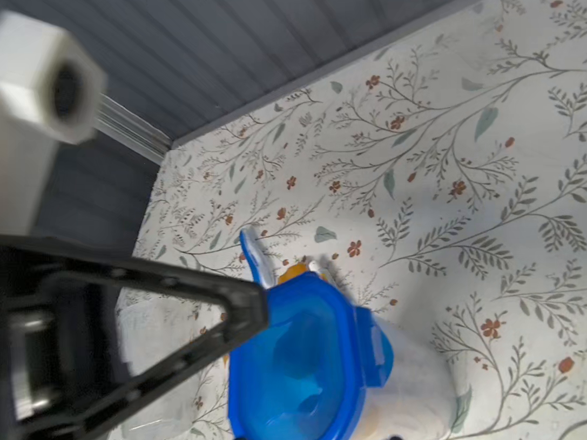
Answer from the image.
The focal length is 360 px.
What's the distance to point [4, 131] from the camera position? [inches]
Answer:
5.1in, roughly.
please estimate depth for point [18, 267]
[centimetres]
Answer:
Point [18, 267] sits about 10.4cm away.
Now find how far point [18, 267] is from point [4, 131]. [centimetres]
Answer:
Just about 5.0cm.
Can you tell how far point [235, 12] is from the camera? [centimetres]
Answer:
Its depth is about 51.3cm.
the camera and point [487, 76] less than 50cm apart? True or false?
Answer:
true
